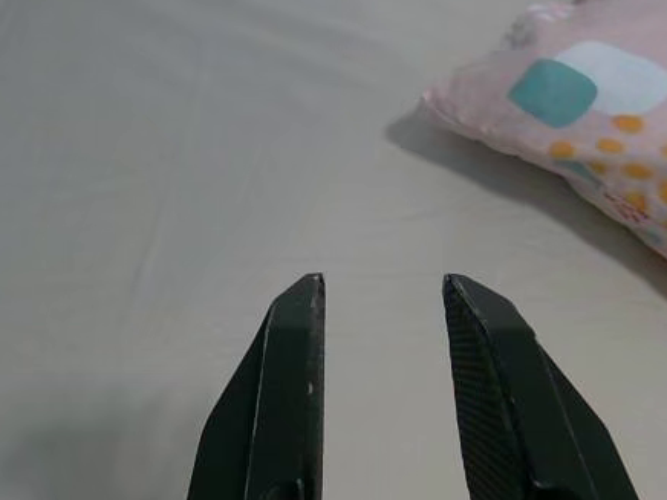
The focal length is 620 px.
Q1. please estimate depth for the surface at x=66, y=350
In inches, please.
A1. Roughly 16.3 in

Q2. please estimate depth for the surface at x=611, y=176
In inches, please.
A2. Roughly 15.1 in

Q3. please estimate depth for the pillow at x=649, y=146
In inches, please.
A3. Roughly 14.5 in

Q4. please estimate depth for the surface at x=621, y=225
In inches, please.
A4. Roughly 17.6 in

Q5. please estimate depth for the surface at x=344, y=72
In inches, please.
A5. Roughly 22.2 in

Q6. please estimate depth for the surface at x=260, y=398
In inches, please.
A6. Roughly 3.1 in

